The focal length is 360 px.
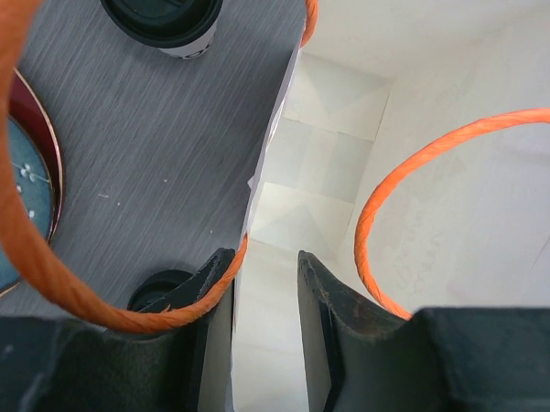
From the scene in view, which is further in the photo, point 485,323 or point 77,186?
point 77,186

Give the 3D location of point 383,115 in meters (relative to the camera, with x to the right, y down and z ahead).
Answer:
(0.114, -0.095, 0.378)

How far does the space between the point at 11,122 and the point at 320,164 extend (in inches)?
11.82

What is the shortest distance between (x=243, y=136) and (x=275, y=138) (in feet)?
0.112

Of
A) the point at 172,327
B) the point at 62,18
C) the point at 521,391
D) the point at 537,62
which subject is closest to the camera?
the point at 521,391

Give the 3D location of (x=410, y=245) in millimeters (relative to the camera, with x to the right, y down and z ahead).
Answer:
(94, 27, 250)

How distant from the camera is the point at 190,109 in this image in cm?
37.2

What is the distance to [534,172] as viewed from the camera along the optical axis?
0.562 feet

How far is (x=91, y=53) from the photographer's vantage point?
0.355 meters

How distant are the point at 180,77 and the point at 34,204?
19.3cm

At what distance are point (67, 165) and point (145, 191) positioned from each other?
8.3cm

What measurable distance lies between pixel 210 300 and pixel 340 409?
0.040 m

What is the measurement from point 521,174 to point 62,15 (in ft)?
1.334

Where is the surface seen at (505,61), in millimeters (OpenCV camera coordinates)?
(137, -86, 213)

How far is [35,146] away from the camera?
1.089ft

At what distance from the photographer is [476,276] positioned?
0.636 ft

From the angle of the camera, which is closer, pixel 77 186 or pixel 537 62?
pixel 537 62

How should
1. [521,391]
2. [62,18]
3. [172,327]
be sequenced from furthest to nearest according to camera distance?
1. [62,18]
2. [172,327]
3. [521,391]

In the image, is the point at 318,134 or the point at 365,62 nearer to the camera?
the point at 365,62

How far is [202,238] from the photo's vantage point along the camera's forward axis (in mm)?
395

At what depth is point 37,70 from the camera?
1.160 ft

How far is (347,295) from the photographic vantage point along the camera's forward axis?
0.095 metres

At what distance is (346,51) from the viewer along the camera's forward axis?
1.122 ft
